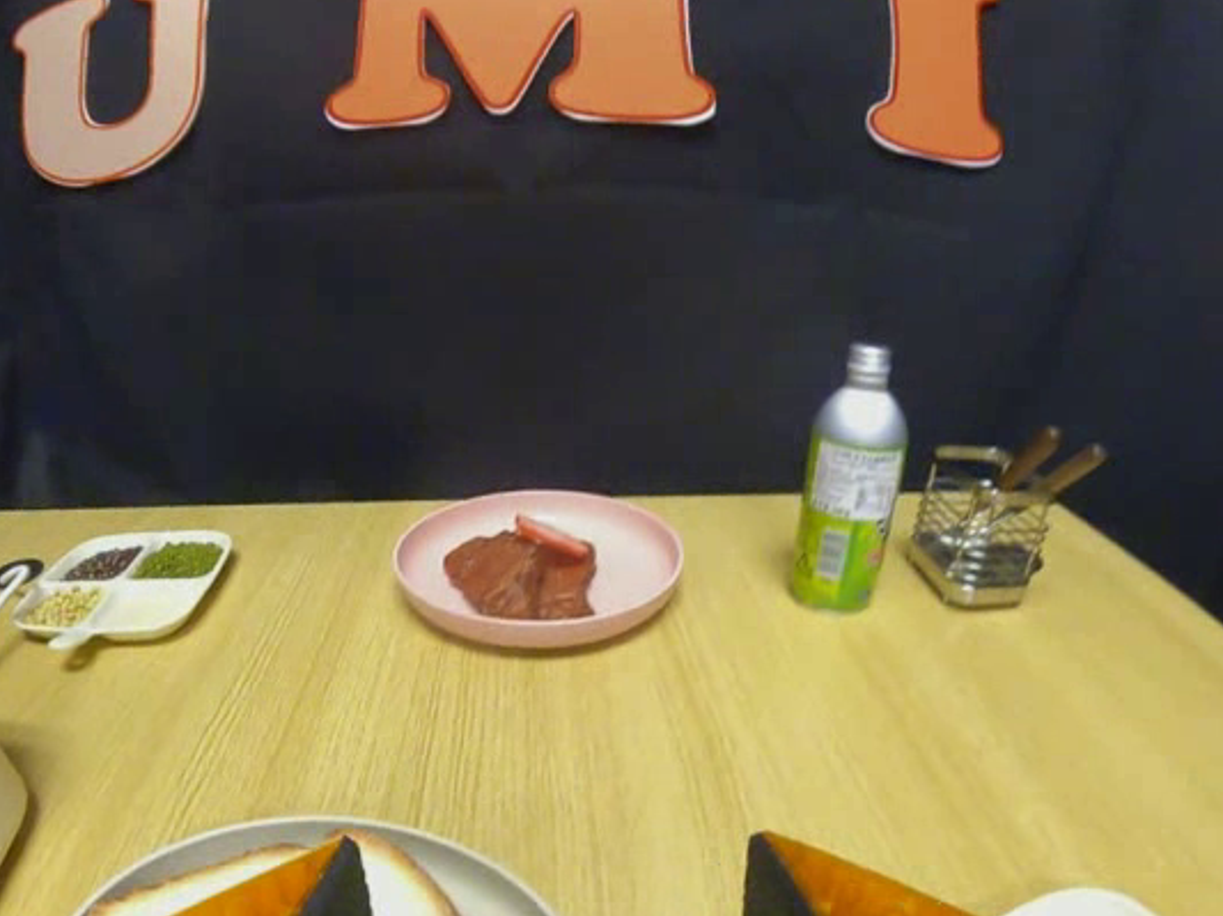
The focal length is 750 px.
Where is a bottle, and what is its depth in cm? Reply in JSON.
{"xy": [859, 428], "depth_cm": 44.6}
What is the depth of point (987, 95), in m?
0.531
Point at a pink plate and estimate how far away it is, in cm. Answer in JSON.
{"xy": [634, 542], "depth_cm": 59.4}
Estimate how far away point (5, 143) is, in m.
0.613
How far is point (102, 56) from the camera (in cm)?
55.3
